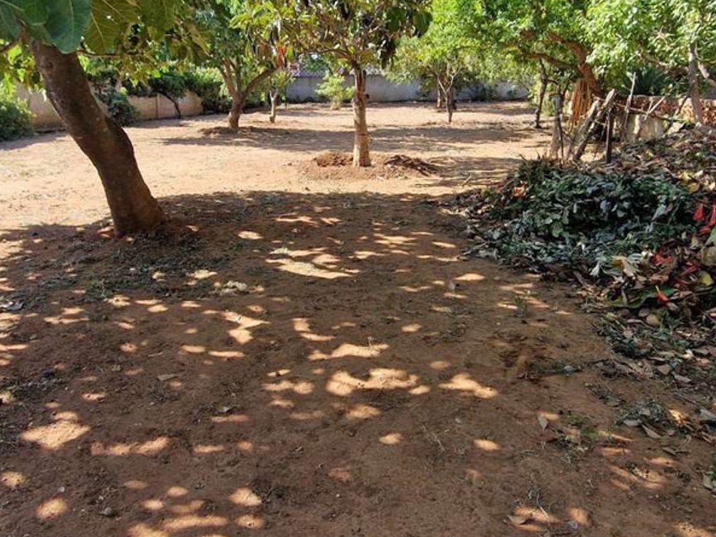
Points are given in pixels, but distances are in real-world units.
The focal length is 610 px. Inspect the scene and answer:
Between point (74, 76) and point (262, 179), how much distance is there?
4968 mm

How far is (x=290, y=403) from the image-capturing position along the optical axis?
344 cm

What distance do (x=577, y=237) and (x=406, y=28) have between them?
3388mm

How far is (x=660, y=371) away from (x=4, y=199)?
825cm

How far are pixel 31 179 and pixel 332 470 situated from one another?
8.93m

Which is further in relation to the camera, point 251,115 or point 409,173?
point 251,115

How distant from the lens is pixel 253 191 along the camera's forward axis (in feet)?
29.7

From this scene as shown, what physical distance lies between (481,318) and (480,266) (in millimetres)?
1255

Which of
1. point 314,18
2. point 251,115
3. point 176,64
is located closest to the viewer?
point 176,64

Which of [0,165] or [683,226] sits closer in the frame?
[683,226]

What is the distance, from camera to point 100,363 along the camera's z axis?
3.79 metres

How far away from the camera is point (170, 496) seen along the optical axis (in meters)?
2.72

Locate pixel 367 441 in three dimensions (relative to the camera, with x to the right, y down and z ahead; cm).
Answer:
(3, 85, 312)

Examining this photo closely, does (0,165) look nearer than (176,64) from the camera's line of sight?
No

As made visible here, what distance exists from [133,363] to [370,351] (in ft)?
4.97

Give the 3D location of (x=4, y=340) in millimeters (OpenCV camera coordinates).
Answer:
(-2455, 487, 4078)

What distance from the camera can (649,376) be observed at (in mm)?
3761

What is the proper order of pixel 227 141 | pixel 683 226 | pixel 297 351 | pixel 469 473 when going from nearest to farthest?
1. pixel 469 473
2. pixel 297 351
3. pixel 683 226
4. pixel 227 141

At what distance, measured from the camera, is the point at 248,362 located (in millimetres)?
3865

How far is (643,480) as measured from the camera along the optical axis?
288cm

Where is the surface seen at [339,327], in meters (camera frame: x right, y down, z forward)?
(-0.15, 0.41, 4.37)

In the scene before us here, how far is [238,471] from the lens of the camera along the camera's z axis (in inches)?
114

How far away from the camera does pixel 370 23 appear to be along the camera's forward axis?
33.8 ft
